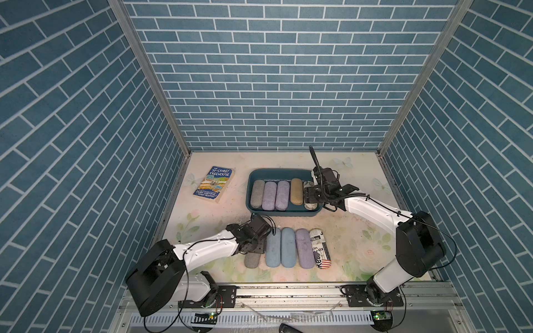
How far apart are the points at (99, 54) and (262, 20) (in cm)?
55.4
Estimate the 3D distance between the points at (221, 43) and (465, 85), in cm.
91.4
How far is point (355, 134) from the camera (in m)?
1.18
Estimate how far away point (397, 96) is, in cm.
100.0
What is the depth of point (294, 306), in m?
0.74
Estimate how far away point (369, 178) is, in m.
1.12
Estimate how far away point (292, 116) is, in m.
1.08
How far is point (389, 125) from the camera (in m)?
1.14
